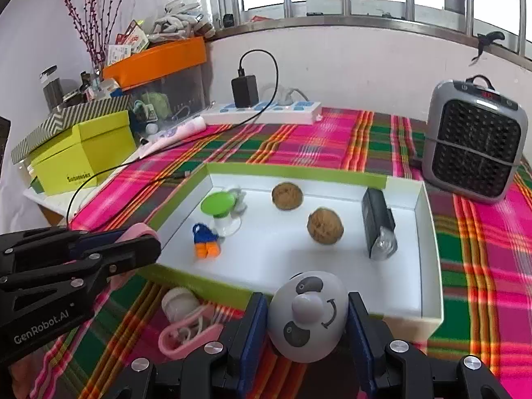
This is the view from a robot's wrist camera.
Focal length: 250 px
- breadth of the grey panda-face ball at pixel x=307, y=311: 3.5 cm
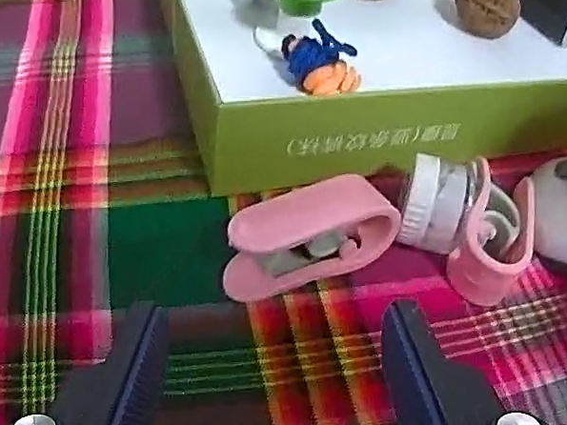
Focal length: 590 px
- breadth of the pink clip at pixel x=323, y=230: 2.5 cm
